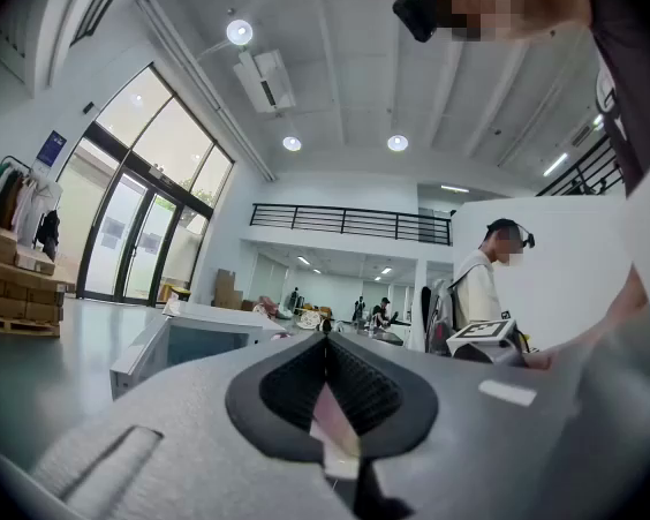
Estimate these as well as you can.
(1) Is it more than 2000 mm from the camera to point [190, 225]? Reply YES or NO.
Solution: YES.
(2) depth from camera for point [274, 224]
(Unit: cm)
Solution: 478.7 cm.
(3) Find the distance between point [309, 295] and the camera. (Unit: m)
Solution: 6.192 m.
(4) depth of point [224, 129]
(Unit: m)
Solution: 3.366 m.
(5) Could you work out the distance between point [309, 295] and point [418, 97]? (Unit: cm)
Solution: 666.6 cm.
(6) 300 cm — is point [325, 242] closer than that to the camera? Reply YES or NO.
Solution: NO.
